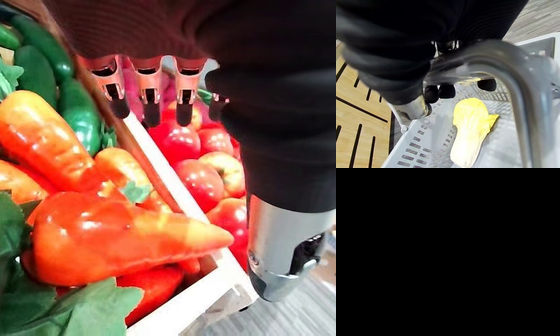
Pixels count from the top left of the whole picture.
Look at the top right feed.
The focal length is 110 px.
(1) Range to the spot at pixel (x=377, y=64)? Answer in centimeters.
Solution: Approximately 5.1 centimeters
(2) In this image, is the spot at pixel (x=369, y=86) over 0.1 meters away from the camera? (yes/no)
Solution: No
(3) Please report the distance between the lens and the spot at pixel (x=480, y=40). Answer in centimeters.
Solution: Approximately 6.4 centimeters
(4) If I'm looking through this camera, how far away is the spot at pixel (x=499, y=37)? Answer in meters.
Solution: Approximately 0.072 meters
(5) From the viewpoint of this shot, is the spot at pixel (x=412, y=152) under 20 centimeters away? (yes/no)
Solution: No
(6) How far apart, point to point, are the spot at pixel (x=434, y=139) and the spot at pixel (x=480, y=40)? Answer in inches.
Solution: Approximately 10.6 inches
